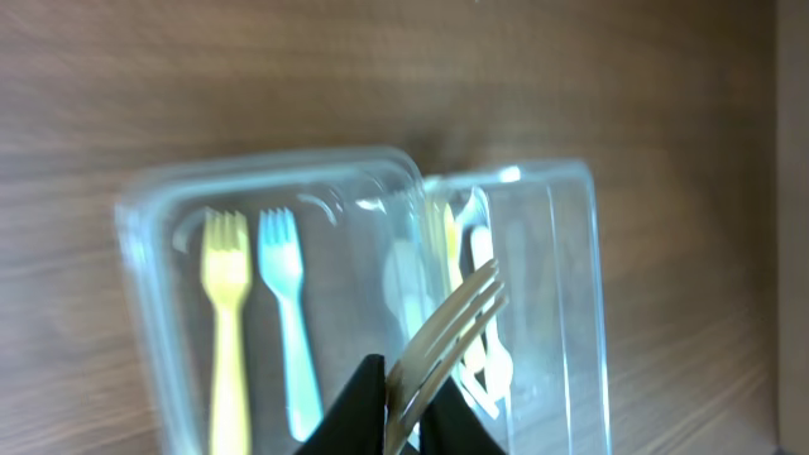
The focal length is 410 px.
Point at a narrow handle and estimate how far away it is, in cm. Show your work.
Location: (229, 406)
Opposite edges: (212, 381), (244, 381)
Size in pixels = 244 - 212 = 32 px
True size ≈ 1.9 cm
Distance = focal length × true size / size in pixels = 410 × 1.9 / 32 = 24.3 cm
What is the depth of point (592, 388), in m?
0.443
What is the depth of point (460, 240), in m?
0.341
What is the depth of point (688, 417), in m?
0.547
